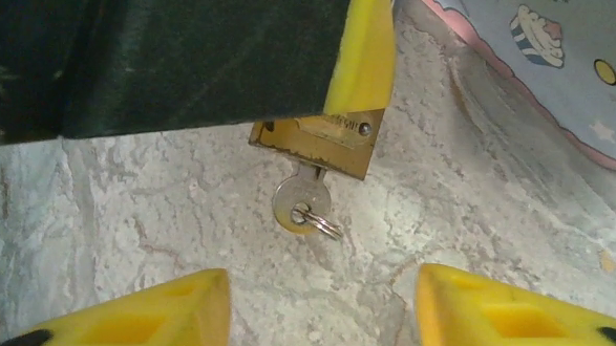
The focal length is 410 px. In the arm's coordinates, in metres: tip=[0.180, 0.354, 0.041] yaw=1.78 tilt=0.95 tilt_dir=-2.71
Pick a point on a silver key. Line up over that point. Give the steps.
Silver key: pixel (302, 199)
Where the gripper would land: (349, 297)
Gap right in the image: about -0.007 m
Gap up in the image: about 0.023 m
Image right, in the arm's axes = (cos(yaw), sin(yaw)) = (cos(1.78), sin(1.78)) = (-0.208, 0.978)
Image up, in the arm's axes = (-sin(yaw), cos(yaw)) = (-0.978, -0.208)
Move = gap right * image right + gap up * image up = -0.007 * (-0.208, 0.978) + 0.023 * (-0.978, -0.208) = (-0.021, -0.012) m
Goal = tip + move = (0.180, 0.354) + (-0.021, -0.012) = (0.159, 0.342) m
Distance to move = sqrt((-0.021)^2 + (-0.012)^2) = 0.024 m
Lined up to begin with (within 0.02 m)? 0.024 >= 0.02, so no
